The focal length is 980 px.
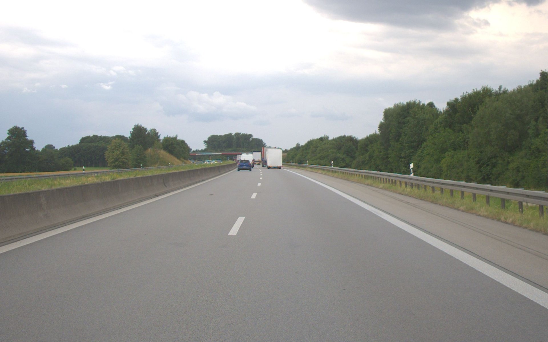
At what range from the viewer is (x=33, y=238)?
18011mm

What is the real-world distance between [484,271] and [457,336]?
489 centimetres

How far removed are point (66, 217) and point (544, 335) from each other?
605 inches

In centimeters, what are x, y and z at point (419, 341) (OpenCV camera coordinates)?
(121, 142, 803)

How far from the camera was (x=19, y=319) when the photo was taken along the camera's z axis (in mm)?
9057

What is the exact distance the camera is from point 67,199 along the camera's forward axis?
22680mm

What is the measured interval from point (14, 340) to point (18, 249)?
26.8 ft

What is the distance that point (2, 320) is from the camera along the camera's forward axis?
9033 millimetres

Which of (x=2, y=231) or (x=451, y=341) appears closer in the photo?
(x=451, y=341)

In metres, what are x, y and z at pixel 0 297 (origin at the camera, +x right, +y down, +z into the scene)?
(-2.93, 1.40, 10.57)

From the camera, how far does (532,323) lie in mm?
8928

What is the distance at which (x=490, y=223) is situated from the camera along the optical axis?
22.3 meters

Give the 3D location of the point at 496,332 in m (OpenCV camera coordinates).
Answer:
(1.94, 1.42, 8.48)

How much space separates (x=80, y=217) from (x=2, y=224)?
18.9ft

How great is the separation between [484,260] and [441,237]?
4.04 meters

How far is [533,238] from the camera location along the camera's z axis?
18.4 meters

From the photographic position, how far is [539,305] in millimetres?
10048

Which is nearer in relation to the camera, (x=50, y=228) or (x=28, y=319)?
(x=28, y=319)

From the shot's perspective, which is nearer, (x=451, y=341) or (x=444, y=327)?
(x=451, y=341)

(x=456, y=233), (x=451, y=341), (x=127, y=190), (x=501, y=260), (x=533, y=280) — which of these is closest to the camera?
(x=451, y=341)

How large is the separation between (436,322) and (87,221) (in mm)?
14779

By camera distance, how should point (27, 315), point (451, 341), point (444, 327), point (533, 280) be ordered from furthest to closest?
1. point (533, 280)
2. point (27, 315)
3. point (444, 327)
4. point (451, 341)

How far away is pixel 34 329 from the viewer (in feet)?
28.1
